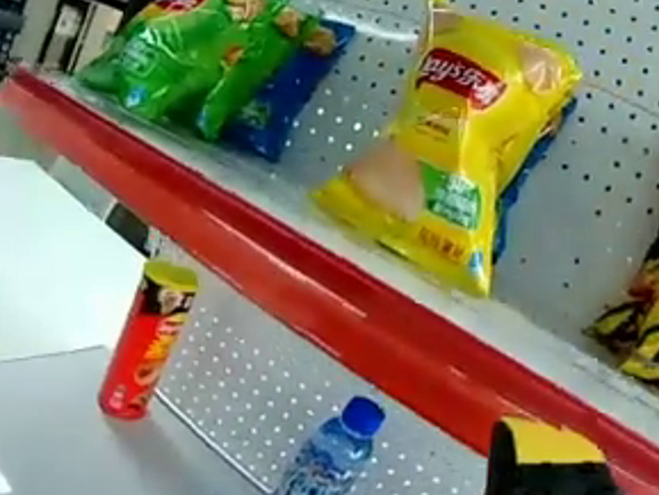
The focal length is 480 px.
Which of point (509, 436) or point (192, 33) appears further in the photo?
point (192, 33)

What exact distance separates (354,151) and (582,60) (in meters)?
0.268

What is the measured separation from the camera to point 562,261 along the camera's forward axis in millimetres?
432

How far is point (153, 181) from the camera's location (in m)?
0.257

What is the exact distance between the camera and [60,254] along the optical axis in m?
1.171

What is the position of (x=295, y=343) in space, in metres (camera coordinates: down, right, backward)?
(0.112, -0.037, -0.557)

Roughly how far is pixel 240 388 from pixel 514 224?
0.377m

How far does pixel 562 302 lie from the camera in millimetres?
432

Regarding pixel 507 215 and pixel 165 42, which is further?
pixel 507 215

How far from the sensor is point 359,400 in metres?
0.461

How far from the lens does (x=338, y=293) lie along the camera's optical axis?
0.691 ft

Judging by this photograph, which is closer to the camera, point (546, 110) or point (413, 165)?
point (413, 165)

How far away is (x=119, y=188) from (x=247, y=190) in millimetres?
78

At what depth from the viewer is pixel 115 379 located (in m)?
0.528

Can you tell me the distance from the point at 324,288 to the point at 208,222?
7.2cm

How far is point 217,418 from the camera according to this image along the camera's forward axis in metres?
0.598

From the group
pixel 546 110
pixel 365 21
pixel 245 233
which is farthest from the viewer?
pixel 365 21

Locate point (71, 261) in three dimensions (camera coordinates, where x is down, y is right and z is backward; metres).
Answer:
(0.049, -0.694, -1.174)

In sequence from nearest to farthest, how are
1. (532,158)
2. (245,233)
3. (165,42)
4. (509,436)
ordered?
(509,436) → (245,233) → (165,42) → (532,158)

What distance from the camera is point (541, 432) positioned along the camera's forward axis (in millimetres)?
97

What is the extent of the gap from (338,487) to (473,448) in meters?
0.306

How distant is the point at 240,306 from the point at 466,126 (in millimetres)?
403

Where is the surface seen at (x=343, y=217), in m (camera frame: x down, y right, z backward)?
(-0.019, 0.009, -0.307)
